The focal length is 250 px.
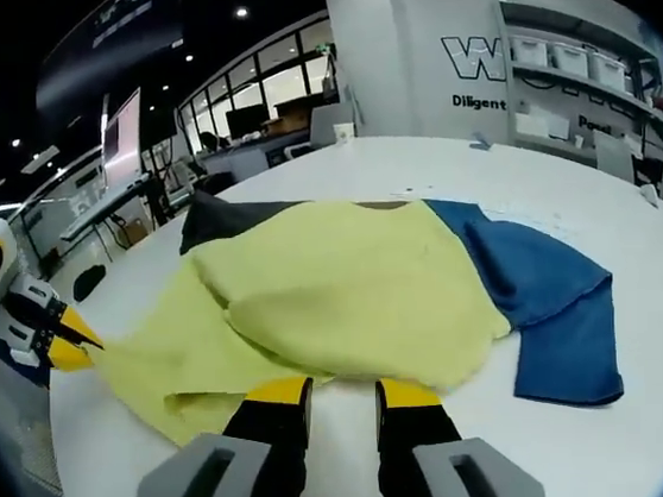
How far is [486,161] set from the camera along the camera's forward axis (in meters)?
0.50

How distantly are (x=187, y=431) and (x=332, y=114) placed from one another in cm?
239.7

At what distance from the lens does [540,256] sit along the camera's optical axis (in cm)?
17.1

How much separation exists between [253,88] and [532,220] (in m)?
4.91

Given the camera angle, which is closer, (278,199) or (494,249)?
(494,249)

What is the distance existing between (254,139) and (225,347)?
2.33 meters

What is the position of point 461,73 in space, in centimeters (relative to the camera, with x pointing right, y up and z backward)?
(123.3, 172.1, -174.5)

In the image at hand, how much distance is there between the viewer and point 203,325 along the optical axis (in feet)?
0.61

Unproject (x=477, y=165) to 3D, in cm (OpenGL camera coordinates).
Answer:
(31.6, 18.6, -46.4)

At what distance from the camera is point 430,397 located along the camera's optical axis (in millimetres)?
79

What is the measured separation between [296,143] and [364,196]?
6.656 feet

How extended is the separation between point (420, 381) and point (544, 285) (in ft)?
0.42

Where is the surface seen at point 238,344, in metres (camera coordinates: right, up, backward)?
(-0.069, -0.070, -0.168)

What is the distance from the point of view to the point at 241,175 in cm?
227.1

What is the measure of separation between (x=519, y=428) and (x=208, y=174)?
316.0 centimetres

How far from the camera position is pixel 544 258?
0.551 ft

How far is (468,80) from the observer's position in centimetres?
174.4

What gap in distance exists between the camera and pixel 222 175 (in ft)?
7.49

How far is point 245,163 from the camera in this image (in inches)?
85.14

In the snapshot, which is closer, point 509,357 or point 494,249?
point 509,357

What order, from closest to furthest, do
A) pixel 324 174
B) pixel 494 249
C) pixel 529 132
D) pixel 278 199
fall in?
1. pixel 494 249
2. pixel 278 199
3. pixel 324 174
4. pixel 529 132

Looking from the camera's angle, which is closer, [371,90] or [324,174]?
[324,174]

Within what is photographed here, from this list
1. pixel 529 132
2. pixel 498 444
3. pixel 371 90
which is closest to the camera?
pixel 498 444
